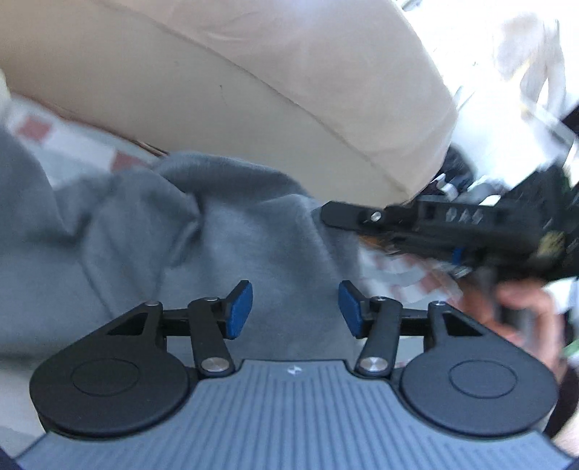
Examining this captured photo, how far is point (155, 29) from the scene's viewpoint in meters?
0.300

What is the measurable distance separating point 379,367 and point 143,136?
550 mm

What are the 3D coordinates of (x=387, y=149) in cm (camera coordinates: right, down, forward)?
(25.6, -24.5, 69.6)

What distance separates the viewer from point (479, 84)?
1.842 meters

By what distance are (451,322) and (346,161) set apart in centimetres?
64.7

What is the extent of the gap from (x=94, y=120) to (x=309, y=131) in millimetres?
464

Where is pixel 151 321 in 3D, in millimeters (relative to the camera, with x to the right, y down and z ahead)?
(-50, 30, 81)

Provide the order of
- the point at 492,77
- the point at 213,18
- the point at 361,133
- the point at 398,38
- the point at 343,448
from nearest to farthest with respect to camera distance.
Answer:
the point at 343,448 → the point at 213,18 → the point at 398,38 → the point at 361,133 → the point at 492,77

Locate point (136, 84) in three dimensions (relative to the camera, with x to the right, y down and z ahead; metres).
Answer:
(-0.286, -0.274, 0.361)

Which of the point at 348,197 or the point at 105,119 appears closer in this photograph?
the point at 105,119

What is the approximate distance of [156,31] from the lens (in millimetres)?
304

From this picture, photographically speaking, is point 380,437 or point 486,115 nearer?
point 380,437

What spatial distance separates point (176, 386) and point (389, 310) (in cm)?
7.7

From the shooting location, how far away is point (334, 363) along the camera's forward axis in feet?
0.210

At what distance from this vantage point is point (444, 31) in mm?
1604

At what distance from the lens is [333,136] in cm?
60.7

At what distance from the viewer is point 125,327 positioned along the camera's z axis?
3.14 inches

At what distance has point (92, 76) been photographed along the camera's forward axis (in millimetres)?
307

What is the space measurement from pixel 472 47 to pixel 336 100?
8.348 ft

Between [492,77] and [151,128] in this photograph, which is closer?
[151,128]

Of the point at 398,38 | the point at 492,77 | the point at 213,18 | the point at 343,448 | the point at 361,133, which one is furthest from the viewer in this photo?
the point at 492,77

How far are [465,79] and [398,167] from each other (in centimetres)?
218.4

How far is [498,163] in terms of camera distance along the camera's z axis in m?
1.910
